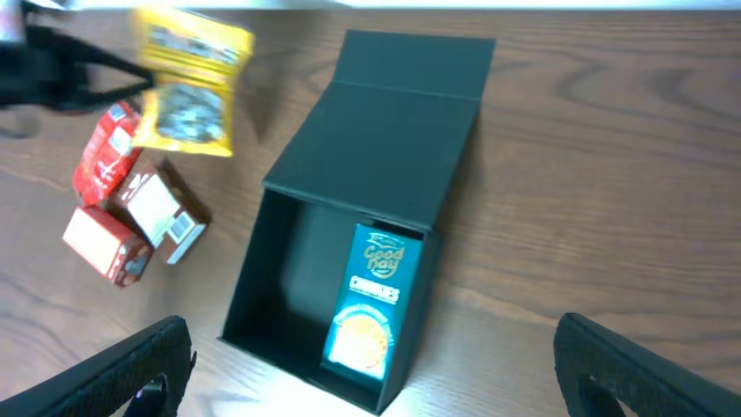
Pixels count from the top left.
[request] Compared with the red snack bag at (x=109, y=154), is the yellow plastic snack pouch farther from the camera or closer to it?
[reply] closer
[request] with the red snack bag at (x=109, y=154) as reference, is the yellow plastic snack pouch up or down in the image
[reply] up
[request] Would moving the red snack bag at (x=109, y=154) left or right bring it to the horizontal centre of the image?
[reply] right
